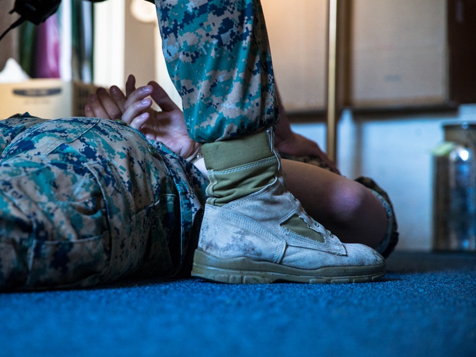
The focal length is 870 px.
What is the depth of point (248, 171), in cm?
132.3
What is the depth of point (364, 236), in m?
1.68
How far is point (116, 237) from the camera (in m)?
1.28
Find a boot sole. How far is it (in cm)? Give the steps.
Position in the image: (278, 272)
Edge pixels: (193, 268), (383, 275)
Span in pixels = √((383 − 193)² + (275 − 268)²) = 190 px
Actual span ≈ 29.5 cm
Depth = focal length × actual span / span in pixels = 870 × 29.5 / 190 = 135.1 cm
